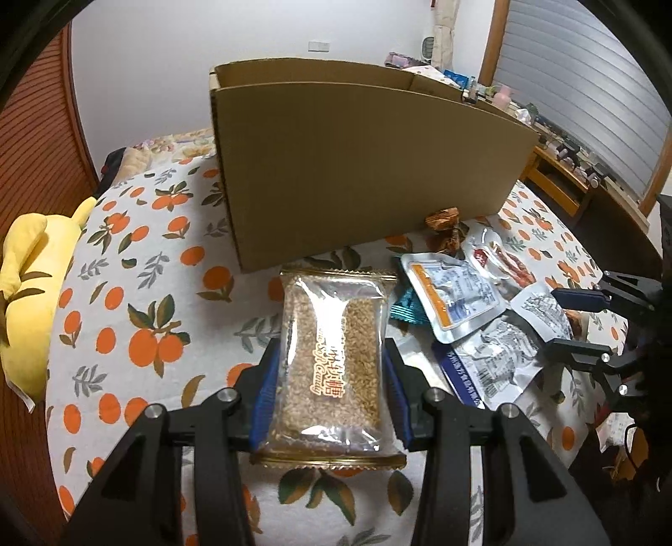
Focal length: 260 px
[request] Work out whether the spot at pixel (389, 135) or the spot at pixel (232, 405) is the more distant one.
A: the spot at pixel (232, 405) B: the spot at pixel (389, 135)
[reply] B
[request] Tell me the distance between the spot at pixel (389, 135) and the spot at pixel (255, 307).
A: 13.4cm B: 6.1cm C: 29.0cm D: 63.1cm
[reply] A
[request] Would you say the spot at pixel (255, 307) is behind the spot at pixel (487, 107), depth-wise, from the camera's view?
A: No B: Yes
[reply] A
